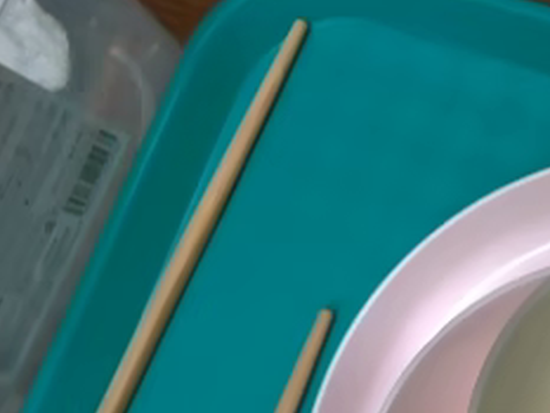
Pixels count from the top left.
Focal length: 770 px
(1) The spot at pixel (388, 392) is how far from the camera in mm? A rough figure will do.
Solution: 201 millimetres
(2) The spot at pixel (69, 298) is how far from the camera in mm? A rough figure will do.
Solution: 254 millimetres
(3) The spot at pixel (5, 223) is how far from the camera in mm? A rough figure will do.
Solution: 220 millimetres
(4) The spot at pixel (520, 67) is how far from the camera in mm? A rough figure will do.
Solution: 232 millimetres
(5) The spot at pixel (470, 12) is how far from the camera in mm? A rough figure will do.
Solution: 233 millimetres
